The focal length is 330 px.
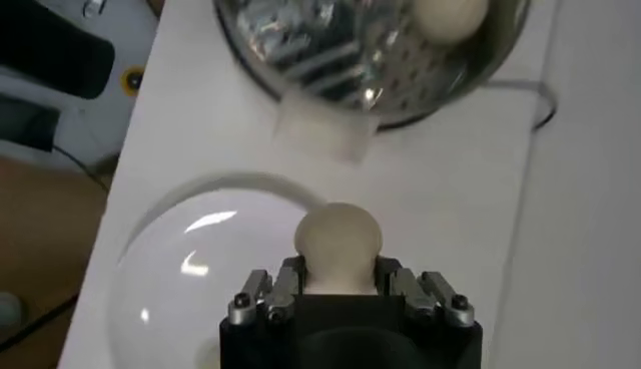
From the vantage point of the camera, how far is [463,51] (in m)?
0.356

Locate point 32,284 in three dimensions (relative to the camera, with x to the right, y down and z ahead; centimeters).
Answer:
(-96.1, 31.5, 108.6)

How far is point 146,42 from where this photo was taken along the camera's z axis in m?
0.931

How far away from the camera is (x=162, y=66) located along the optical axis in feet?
1.478

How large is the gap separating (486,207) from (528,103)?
0.185 m

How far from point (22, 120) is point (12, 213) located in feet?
1.298

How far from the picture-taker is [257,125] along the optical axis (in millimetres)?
466

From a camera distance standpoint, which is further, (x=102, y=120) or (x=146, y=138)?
(x=102, y=120)

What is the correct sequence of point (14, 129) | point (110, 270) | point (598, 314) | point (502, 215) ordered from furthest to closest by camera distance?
point (14, 129)
point (502, 215)
point (110, 270)
point (598, 314)

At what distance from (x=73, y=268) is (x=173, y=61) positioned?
3.324 feet

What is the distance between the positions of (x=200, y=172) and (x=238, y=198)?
0.069 meters

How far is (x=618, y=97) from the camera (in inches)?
16.77

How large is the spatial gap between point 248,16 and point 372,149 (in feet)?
0.815

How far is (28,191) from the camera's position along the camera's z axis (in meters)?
1.094

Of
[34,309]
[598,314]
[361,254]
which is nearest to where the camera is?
[361,254]

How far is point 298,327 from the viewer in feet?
0.471

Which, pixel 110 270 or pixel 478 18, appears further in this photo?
pixel 110 270

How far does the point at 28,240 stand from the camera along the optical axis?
42.86 inches

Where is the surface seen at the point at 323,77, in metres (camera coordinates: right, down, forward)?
(-0.001, -0.111, 0.333)

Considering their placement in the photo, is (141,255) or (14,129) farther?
(14,129)

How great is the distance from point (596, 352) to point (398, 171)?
0.315 meters

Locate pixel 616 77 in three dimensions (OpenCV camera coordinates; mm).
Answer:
(386, -146, 435)

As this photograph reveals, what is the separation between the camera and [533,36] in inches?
21.47
